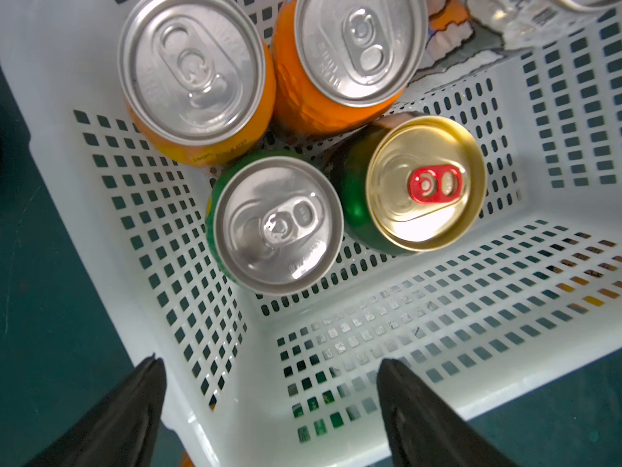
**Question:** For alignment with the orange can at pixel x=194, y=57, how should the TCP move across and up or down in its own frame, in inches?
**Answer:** The in-plane displacement from the gripper axis to the orange can at pixel x=194, y=57 amounts to 1.1 inches left and 3.8 inches up.

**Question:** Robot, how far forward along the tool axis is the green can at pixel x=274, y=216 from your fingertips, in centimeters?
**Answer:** Around 3.5 centimeters to go.

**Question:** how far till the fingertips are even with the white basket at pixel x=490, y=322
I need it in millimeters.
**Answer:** 60 millimeters or so.

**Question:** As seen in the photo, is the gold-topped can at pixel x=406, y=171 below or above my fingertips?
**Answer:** In the photo, the gold-topped can at pixel x=406, y=171 is above the fingertips.

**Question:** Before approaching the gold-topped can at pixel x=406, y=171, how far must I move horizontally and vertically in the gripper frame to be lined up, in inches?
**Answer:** Aligning the claw with the gold-topped can at pixel x=406, y=171 in the gripper's frame takes 2.2 inches right and 2.3 inches up.

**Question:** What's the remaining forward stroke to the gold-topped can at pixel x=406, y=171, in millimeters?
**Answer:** 46 millimeters in the pointing direction.

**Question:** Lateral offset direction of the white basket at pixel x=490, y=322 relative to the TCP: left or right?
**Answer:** Right, that's it.

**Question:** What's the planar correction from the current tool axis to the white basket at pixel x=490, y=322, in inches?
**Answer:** The alignment correction needed for the white basket at pixel x=490, y=322 in the end effector's frame is 5.5 inches right and 1.5 inches down.

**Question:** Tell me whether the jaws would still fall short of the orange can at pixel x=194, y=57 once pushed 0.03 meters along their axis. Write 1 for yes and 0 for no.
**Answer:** 1

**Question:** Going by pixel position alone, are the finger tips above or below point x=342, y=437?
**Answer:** In the photo, the finger tips are above point x=342, y=437.

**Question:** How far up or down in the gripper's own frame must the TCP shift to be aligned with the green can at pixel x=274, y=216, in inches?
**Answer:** The TCP, moving up or down in the gripper frame to center on the green can at pixel x=274, y=216, needs to go 1.7 inches up.

